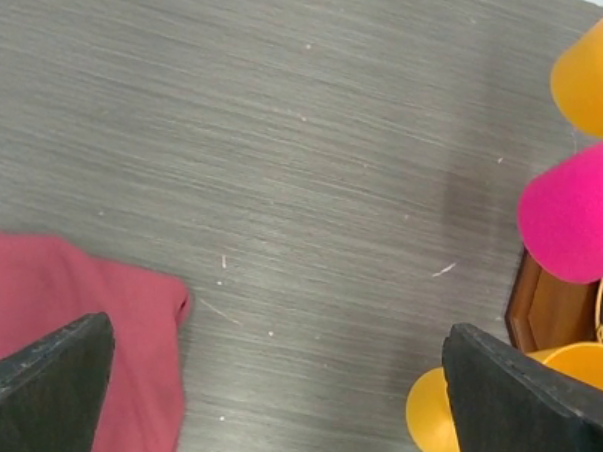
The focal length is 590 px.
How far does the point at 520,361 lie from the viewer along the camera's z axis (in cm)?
11.1

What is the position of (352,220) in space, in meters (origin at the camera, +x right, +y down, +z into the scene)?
(0.043, -0.004, 0.492)

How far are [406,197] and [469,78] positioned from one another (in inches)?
5.65

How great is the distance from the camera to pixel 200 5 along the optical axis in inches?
20.50

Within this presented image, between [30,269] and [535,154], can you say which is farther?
[535,154]

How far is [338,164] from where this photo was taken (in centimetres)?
50.4

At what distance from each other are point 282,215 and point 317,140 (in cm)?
7.5

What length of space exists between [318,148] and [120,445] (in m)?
0.282

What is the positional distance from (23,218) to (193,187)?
13.0 centimetres

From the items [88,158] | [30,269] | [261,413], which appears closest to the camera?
[30,269]

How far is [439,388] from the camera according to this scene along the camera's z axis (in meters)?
0.459

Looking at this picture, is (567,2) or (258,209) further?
(567,2)

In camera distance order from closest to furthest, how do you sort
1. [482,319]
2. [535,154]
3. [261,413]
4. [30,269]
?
[30,269] < [261,413] < [482,319] < [535,154]

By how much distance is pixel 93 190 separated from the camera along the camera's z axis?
449 millimetres

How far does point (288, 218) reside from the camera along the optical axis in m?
0.479

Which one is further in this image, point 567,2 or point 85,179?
point 567,2

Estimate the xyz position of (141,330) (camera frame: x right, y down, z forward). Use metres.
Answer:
(-0.110, 0.071, 0.392)

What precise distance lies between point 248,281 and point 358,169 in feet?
0.455

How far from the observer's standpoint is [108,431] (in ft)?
1.246

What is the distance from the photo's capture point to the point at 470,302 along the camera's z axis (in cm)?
49.4

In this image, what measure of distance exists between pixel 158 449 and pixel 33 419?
0.318 m

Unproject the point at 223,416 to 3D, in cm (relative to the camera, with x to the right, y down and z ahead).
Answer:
(-5.8, 14.0, 42.0)

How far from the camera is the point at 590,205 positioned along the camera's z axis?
13.80 inches
